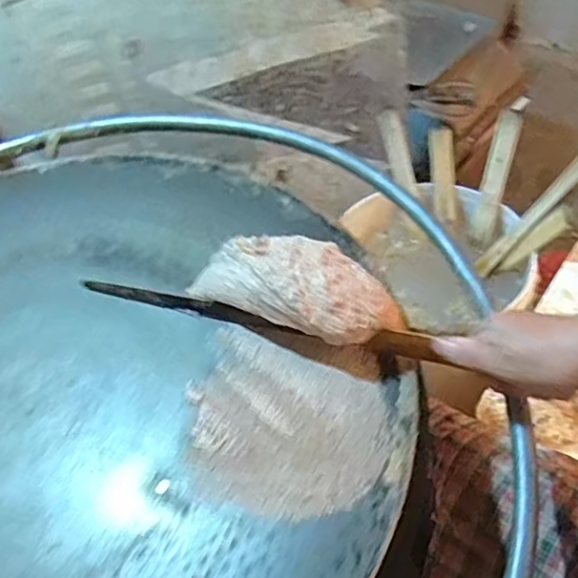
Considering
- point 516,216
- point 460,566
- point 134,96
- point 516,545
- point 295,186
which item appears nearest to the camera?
point 516,545

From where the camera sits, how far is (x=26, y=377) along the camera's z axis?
1.810 feet

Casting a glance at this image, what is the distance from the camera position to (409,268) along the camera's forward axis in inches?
34.44

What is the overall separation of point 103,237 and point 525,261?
1.755 feet

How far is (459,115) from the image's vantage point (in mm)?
1184

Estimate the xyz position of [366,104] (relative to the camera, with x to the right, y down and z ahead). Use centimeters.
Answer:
(12.5, -28.3, 98.8)

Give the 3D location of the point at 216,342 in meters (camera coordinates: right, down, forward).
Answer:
(-0.061, 0.049, 0.546)

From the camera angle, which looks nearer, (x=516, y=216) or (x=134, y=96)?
(x=516, y=216)

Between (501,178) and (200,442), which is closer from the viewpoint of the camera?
(200,442)

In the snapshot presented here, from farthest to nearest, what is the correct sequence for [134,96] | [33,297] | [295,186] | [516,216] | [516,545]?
[295,186] > [134,96] > [516,216] > [33,297] > [516,545]

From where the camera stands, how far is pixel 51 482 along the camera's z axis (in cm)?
48.0

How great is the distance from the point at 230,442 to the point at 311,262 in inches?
6.06

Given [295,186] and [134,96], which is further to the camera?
[295,186]

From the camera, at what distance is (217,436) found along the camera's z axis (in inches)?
18.95

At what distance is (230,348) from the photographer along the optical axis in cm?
53.8

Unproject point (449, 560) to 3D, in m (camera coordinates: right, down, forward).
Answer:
(0.149, 0.253, 0.539)

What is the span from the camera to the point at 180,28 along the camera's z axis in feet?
3.008

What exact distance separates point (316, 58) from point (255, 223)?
422 mm

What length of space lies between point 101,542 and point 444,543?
0.300m

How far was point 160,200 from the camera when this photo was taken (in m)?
0.688

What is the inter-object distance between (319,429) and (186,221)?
287mm

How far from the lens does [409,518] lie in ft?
2.874

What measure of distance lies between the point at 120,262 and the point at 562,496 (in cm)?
46.5
